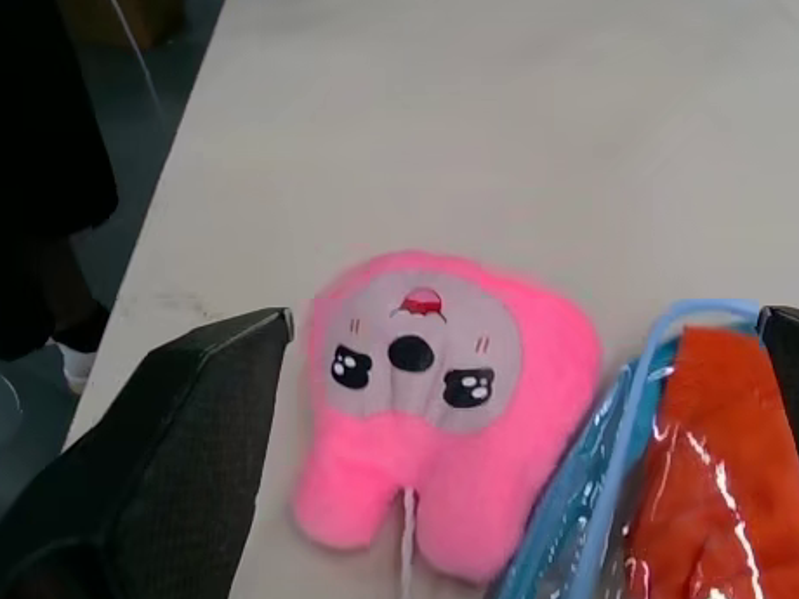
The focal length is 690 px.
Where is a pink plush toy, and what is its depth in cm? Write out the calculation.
Location: (452, 370)
Edge pixels: (309, 382), (564, 444)
Apparent span = √((564 − 309)² + (444 − 382)²) = 262 px
Real span ≈ 7.9 cm
Depth = focal length × real span ÷ apparent span = 690 × 7.9 ÷ 262 = 20.8 cm
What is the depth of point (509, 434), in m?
0.196
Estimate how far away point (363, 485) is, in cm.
19.9
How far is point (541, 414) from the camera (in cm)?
20.1
